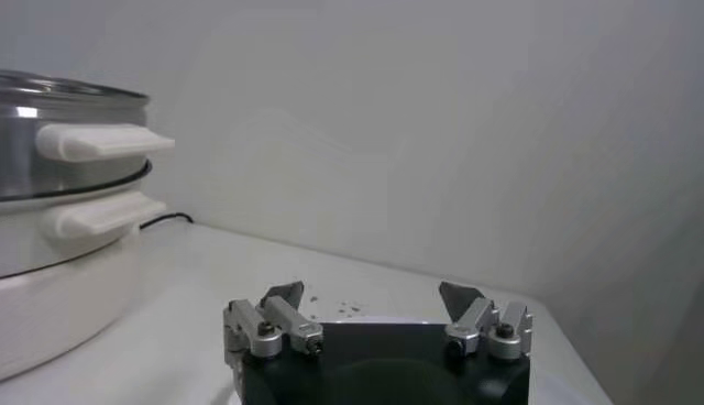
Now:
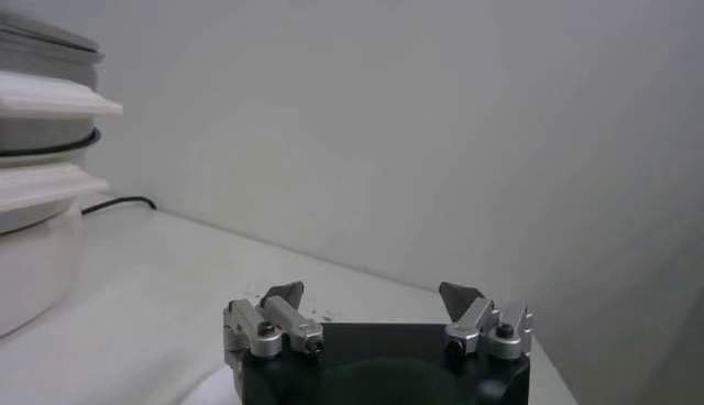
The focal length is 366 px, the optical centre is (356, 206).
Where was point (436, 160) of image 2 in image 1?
[444, 158]
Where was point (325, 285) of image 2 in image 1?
[351, 281]
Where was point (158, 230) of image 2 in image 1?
[198, 242]
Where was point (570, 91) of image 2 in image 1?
[566, 84]
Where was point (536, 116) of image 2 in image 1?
[535, 109]
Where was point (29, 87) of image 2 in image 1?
[107, 136]
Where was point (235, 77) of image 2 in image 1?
[255, 98]
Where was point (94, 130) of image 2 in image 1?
[146, 161]
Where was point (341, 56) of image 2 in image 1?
[349, 71]
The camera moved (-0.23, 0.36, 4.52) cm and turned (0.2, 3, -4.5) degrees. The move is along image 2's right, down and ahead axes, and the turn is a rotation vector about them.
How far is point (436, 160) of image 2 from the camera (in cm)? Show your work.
Match in image 1: (444, 158)
Lens distortion: small
Corrected for the turn = (444, 158) rotated by (-0.2, -3, 4.5) degrees = (427, 166)
Parallax in x = 427 - 436 = -9 px, too small to triangulate
Depth by eye ~ 50.9 cm
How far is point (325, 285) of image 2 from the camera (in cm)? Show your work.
Match in image 1: (351, 281)
Lens distortion: small
Corrected for the turn = (351, 281) rotated by (-0.2, -3, 4.5) degrees = (326, 281)
Parallax in y = 281 - 285 = -4 px, too small to triangulate
Depth by eye ~ 49.3 cm
